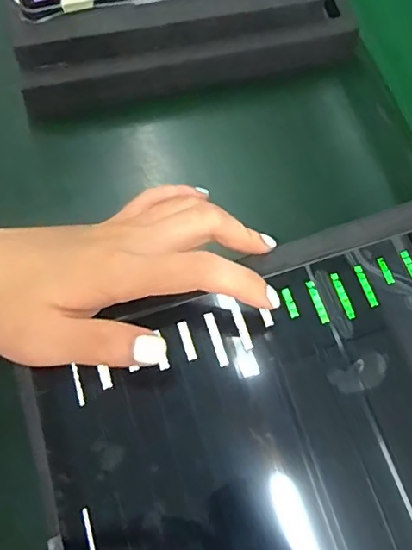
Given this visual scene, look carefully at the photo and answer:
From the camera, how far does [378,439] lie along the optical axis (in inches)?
9.09

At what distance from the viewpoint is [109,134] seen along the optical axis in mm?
500

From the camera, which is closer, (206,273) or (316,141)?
(206,273)

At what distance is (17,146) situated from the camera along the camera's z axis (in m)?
0.480

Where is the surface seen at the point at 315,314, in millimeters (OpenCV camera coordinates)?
(55, 19, 255)

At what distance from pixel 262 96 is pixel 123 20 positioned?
139 mm

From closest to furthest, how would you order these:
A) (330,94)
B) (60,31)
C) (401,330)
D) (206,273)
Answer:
(206,273)
(401,330)
(60,31)
(330,94)

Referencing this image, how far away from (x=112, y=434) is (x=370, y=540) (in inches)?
4.70

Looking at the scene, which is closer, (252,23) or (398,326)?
(398,326)

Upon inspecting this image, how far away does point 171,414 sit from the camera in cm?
24.3

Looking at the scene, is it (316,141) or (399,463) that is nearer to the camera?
(399,463)

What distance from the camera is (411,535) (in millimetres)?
214

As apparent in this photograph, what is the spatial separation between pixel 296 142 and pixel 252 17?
12.2cm

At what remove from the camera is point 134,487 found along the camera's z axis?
0.761 feet

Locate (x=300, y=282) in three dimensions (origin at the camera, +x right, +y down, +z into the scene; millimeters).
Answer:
(49, 3, 260)

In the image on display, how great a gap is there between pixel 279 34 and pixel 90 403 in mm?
358

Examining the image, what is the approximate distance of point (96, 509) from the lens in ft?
0.748

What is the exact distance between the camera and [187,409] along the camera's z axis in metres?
0.243

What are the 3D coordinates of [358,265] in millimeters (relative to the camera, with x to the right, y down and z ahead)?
(79, -5, 262)

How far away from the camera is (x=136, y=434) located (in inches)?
9.44

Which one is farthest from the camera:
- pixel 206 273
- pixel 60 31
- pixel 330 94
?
pixel 330 94

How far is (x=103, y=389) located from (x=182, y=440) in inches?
1.68

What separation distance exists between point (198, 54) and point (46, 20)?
0.393 feet
